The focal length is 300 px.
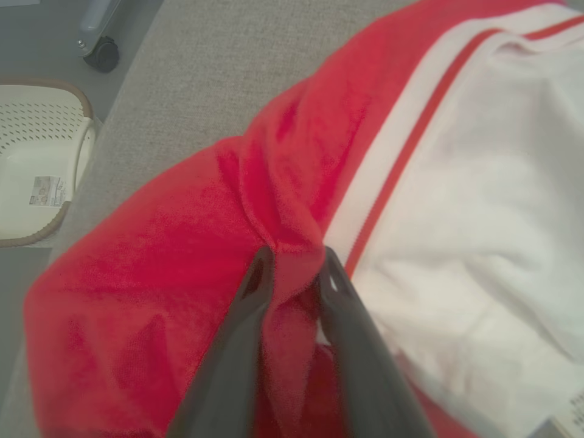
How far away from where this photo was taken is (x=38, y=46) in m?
0.622

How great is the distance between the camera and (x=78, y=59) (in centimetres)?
59.8

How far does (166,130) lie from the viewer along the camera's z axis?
160mm

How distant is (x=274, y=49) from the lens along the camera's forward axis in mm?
168

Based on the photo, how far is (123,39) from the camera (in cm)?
58.5

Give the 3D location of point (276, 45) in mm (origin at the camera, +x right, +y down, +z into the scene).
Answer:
(-9, -99, 169)

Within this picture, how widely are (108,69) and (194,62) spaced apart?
1.819 ft

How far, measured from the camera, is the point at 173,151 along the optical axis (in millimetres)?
155

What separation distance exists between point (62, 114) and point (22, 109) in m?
0.082

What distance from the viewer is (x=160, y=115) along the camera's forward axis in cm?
16.5

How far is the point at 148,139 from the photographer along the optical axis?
0.161m

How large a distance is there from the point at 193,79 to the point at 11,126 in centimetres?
56.1

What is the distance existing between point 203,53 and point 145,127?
0.186ft

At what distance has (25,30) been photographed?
2.093 feet

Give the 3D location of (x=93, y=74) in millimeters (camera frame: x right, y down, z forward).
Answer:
(-393, -286, 587)

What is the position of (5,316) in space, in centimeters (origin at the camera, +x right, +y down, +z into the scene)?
(-45.3, 15.4, 47.0)

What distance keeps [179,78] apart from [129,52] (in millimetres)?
543

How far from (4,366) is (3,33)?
70.7 centimetres
